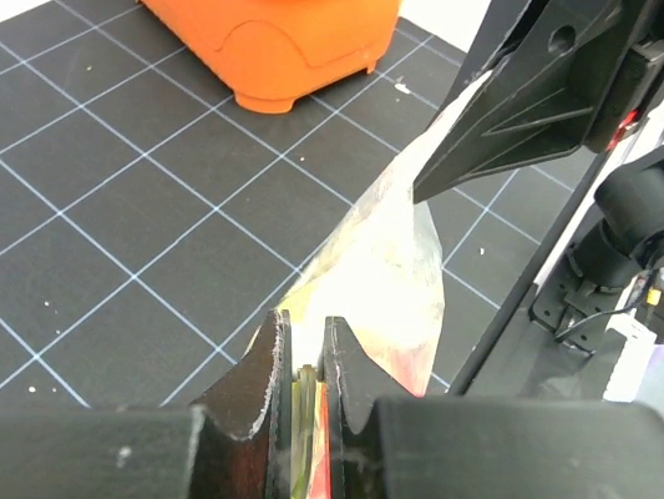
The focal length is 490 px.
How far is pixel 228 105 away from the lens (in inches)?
23.16

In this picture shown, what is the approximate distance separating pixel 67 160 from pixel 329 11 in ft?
1.020

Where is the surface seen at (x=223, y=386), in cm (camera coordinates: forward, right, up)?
(9.1, -2.1, -2.6)

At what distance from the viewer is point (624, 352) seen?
477 millimetres

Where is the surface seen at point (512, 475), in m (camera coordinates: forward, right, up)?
(0.031, 0.012, -0.015)

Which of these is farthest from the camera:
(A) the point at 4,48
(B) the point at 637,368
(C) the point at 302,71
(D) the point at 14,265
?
(A) the point at 4,48

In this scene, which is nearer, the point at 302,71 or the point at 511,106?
the point at 511,106

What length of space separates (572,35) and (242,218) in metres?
0.378

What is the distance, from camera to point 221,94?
59.7 centimetres

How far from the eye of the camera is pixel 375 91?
640 millimetres

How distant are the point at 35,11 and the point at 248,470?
2.533 feet

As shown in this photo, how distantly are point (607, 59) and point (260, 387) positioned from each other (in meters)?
0.174

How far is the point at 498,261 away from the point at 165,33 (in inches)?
20.14

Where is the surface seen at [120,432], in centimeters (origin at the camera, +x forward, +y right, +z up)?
(3.3, -1.5, -1.3)

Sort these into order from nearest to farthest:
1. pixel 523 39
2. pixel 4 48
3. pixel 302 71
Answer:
pixel 523 39 < pixel 302 71 < pixel 4 48

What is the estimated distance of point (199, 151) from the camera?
0.542 metres

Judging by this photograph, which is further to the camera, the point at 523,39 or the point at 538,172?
the point at 538,172

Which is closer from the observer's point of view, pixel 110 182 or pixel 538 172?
pixel 110 182

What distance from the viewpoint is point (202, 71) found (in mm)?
614

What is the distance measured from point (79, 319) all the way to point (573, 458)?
1.489ft

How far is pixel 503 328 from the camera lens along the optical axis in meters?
0.479

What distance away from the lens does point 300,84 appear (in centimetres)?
56.1

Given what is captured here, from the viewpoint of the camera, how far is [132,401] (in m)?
0.386
